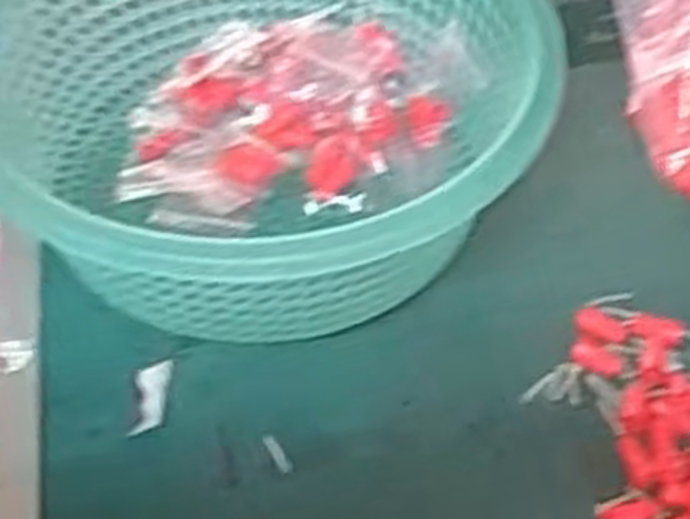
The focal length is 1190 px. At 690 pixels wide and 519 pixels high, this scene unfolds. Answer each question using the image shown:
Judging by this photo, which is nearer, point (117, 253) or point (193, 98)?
point (117, 253)

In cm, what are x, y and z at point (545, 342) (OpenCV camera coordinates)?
(9.2, 3.8, 54.7)

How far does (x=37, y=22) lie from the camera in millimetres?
611

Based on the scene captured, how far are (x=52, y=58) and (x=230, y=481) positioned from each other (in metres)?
0.248

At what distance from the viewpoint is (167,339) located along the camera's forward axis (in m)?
0.553

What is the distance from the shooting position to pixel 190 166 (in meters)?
0.604

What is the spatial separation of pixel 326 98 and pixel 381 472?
0.212 meters

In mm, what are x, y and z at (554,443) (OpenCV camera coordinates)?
(91, 80, 518)

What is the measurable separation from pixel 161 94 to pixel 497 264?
0.217m

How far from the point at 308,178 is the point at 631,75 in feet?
0.628

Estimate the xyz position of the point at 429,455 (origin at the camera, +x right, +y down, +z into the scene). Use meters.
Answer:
(0.037, 0.084, 0.517)

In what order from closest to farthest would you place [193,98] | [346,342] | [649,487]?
[649,487], [346,342], [193,98]

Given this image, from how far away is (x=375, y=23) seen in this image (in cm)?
66.2

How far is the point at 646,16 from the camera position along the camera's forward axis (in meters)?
0.639

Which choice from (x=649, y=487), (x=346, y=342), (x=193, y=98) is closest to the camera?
(x=649, y=487)

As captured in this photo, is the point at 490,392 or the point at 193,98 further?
the point at 193,98

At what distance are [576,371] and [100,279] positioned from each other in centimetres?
21.9

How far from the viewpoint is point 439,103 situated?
0.635m

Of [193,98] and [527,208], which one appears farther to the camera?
[193,98]

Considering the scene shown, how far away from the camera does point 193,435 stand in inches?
20.88

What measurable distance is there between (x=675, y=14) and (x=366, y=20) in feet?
0.561

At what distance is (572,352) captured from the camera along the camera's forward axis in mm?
544

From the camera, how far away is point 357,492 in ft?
1.667
